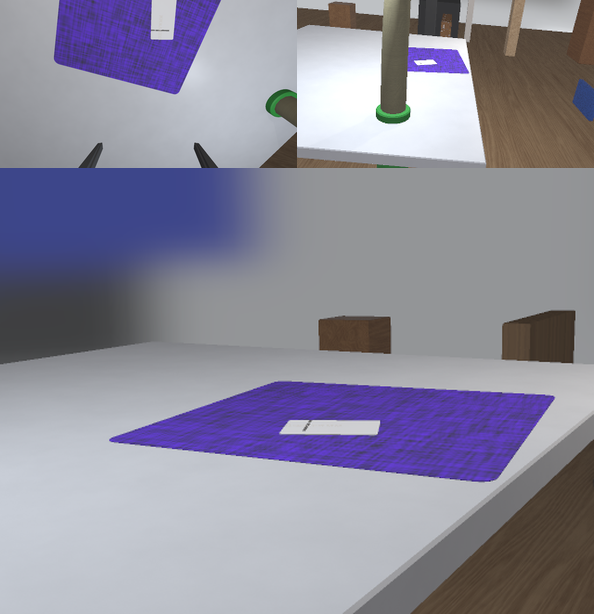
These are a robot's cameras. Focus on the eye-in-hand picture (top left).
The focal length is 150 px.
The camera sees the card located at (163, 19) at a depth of 34 cm.
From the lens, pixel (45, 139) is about 44 cm away.
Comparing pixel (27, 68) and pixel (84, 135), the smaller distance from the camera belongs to pixel (27, 68).
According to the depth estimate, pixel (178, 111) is 45 cm from the camera.
